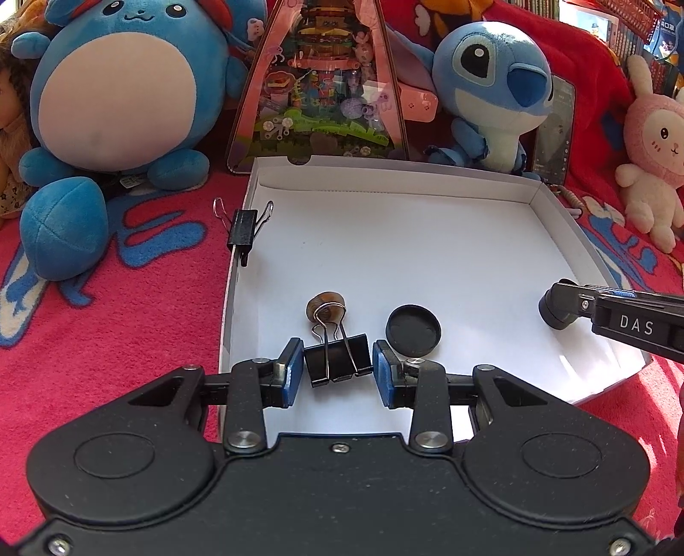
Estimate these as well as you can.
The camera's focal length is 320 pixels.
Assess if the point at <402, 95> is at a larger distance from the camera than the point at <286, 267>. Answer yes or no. Yes
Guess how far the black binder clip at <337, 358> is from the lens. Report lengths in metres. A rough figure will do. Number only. 0.15
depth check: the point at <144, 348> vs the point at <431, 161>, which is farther point at <431, 161>
